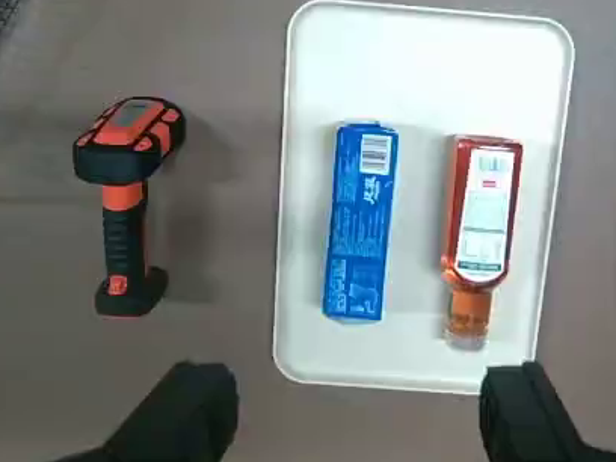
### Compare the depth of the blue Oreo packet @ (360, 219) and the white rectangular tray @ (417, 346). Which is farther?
the white rectangular tray

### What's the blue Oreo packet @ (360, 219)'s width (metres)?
0.053 m

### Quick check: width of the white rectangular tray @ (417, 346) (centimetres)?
26.8 cm

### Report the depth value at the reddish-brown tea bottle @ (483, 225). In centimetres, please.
51.5 cm

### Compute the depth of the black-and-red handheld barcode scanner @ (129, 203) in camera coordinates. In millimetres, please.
497 mm

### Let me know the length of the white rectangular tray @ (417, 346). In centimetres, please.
38.1 cm

